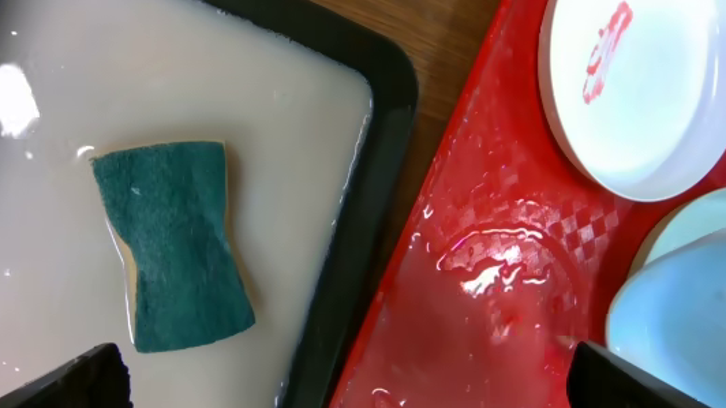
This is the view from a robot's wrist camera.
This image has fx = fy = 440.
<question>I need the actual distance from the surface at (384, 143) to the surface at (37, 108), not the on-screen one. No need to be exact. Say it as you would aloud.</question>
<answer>six inches</answer>
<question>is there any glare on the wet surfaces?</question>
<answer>yes, some bright reflections</answer>
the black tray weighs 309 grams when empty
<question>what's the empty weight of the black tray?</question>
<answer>309 grams</answer>
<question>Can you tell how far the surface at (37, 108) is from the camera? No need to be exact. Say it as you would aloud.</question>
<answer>seven inches</answer>
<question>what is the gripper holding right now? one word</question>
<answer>nothing</answer>
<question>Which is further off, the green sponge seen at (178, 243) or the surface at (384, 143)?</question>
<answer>the surface at (384, 143)</answer>
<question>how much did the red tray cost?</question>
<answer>can't tell from the photo</answer>
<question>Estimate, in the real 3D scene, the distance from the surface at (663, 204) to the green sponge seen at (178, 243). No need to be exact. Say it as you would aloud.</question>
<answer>thirteen inches</answer>
